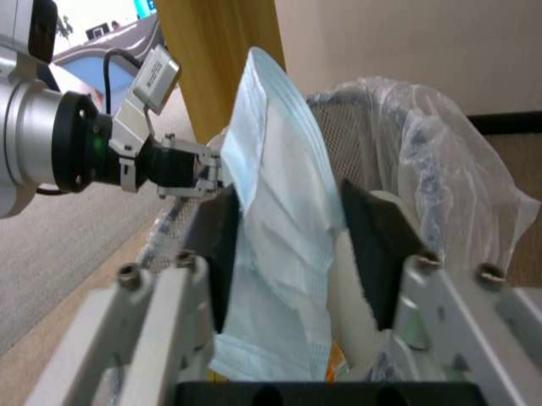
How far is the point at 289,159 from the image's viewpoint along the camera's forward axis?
124mm
